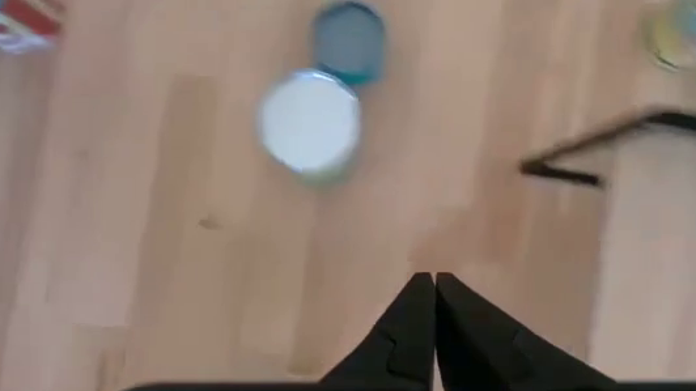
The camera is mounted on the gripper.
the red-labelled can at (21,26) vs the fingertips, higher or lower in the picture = higher
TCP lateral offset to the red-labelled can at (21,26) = left 29.9 cm
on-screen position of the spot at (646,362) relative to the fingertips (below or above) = below
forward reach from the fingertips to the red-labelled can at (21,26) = 26.9 cm
